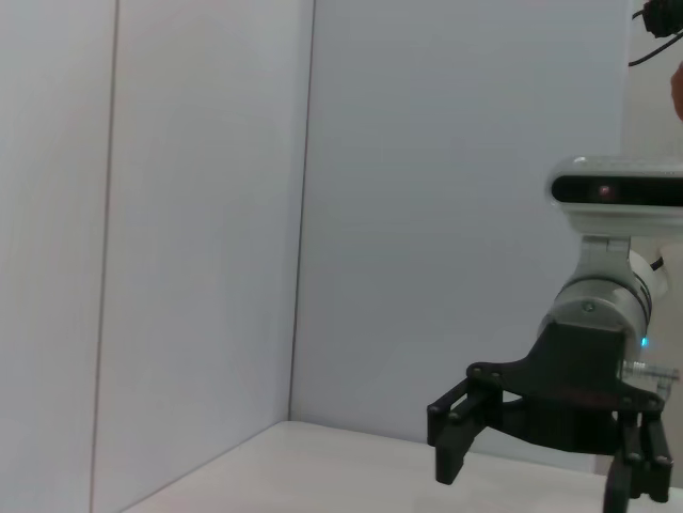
**Question:** In terms of distance from the camera, does the spot at column 15, row 142 exceed the spot at column 335, row 276?
**Answer:** no

**Question:** Which of the two, the spot at column 269, row 468 or the spot at column 317, row 374, is further from the camera?
**Answer:** the spot at column 317, row 374

**Question:** Depth estimate for the spot at column 535, row 280, please. (in centimeters) Roughly is fine. Spell it out.
**Answer:** seventy-three centimetres

**Question:** Any idea how far the spot at column 310, row 271 is from the spot at column 539, row 193? (in centimeters) Roughly is fine. Spell it out.
**Answer:** twenty-eight centimetres

**Question:** The spot at column 269, row 468 from the spot at column 535, row 280, distance? (in centimeters) Roughly is fine. Spell it out.
**Answer:** thirty-five centimetres

**Question:** The spot at column 310, row 271 — depth? (in centimeters) Roughly is fine. Spell it out.
**Answer:** eighty centimetres

**Question:** Give me the range from the camera to the spot at column 539, row 193. (in centimeters) Roughly is fine. Spell it out.
**Answer:** seventy-two centimetres

